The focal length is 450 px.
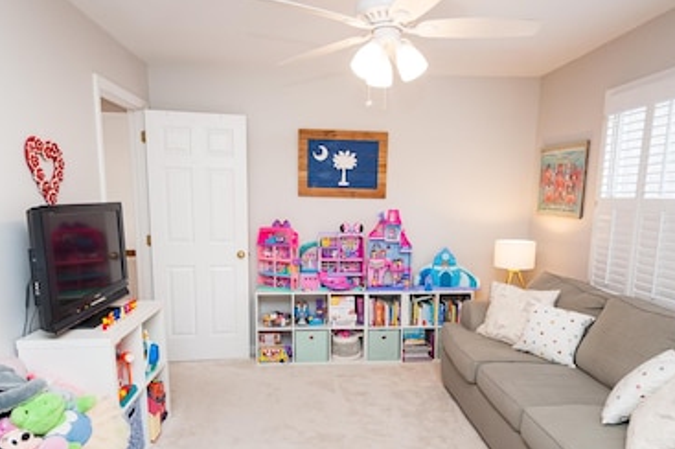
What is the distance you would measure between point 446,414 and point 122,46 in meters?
3.49

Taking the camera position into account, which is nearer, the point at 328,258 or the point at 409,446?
the point at 409,446

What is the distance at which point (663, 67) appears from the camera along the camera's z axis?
2729 mm

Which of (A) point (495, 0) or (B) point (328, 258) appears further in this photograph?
(B) point (328, 258)

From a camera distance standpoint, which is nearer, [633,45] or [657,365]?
[657,365]

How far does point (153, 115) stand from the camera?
3729 mm

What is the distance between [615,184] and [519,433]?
1.89 meters

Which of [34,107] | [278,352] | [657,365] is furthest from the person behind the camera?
[278,352]

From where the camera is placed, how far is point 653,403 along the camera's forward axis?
1658 mm

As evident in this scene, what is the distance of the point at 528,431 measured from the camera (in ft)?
6.40

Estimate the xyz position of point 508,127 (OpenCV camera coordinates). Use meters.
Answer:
(1.58, -0.86, 4.23)

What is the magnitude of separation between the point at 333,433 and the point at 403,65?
208cm

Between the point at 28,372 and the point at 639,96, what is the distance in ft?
12.2

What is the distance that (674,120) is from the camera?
8.51ft

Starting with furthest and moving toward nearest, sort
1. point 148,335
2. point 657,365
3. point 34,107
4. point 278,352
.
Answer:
point 278,352 → point 148,335 → point 34,107 → point 657,365

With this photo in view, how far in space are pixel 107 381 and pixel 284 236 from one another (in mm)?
2015

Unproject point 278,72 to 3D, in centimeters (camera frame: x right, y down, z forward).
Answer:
(-50, -127, 403)

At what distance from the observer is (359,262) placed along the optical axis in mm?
3955

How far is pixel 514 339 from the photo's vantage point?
2.92m

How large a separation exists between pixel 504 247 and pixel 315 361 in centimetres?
189

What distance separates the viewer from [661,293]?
2.60 meters

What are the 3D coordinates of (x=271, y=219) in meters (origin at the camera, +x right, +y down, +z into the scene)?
(-0.60, -0.01, 4.10)

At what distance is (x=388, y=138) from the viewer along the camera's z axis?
4.16m
